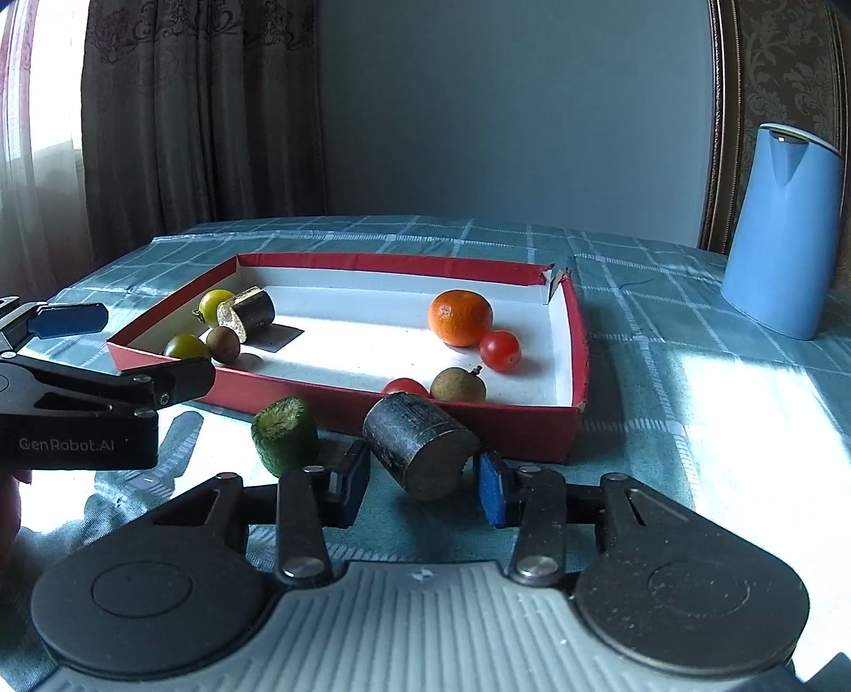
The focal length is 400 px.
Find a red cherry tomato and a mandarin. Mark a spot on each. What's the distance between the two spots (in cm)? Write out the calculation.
Red cherry tomato: pixel (500, 352), depth ≈ 24.2 cm
Mandarin: pixel (459, 315), depth ≈ 26.1 cm
Gap in the image plane ≈ 3.4 cm
Depth gap = 26.1 - 24.2 = 1.9 cm
Straight-line distance = sqrt(gap in the image plane^2 + depth gap^2) = sqrt(3.4^2 + 1.9^2) = 3.9 cm
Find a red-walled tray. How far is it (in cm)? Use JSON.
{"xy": [359, 311], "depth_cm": 32.4}
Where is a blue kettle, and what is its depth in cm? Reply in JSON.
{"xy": [758, 284], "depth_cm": 31.8}
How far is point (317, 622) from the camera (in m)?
0.04
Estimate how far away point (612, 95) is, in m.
0.78
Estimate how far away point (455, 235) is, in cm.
53.1
